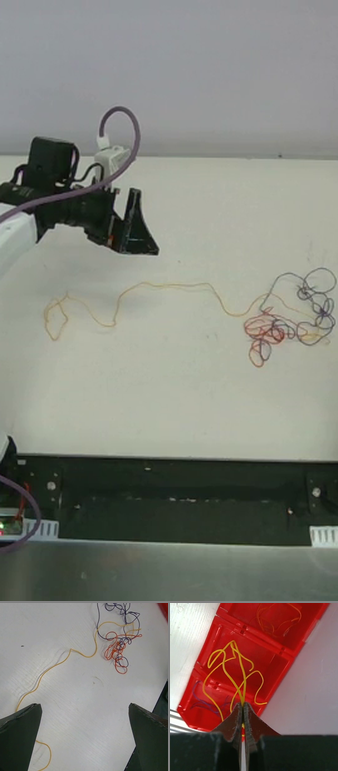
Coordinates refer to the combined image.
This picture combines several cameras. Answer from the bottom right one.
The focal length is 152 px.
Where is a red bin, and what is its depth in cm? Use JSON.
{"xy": [252, 636], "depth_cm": 28.2}
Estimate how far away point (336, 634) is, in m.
0.237
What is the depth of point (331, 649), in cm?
23.4
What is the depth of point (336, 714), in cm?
18.5
